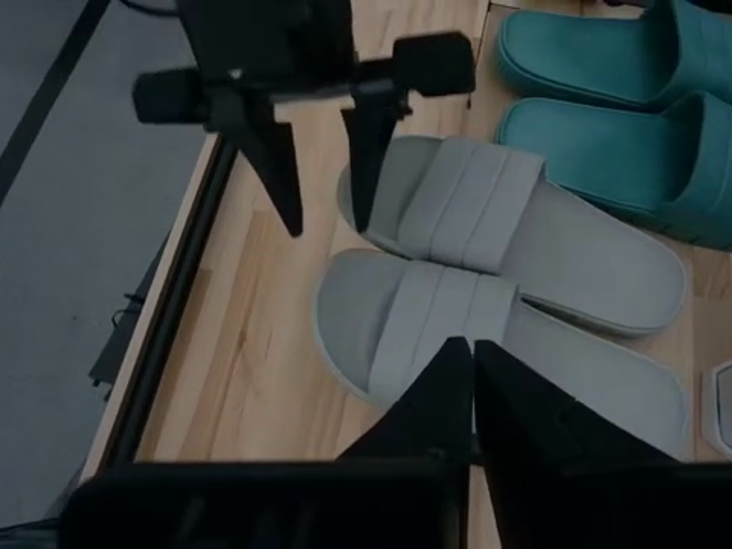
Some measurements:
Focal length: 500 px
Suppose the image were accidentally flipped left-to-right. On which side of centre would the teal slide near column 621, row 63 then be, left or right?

Left.

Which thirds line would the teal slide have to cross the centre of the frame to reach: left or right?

Left.

